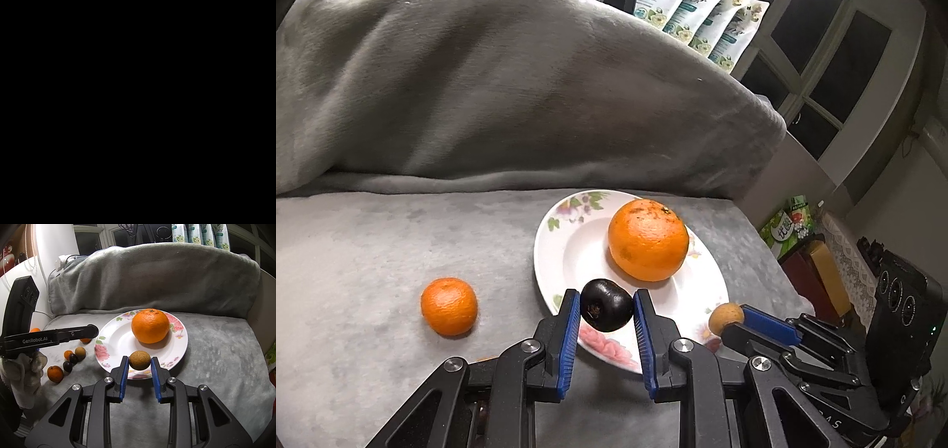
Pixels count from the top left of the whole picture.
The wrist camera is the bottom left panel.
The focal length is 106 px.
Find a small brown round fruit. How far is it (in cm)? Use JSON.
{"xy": [140, 363], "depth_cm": 11.5}
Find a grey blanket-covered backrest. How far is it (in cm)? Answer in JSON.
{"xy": [155, 281], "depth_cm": 24.6}
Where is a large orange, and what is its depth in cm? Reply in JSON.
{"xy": [150, 328], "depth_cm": 17.7}
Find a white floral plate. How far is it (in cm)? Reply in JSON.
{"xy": [113, 341], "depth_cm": 22.5}
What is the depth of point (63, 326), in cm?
34.5
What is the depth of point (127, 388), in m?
0.151
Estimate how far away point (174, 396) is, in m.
0.061
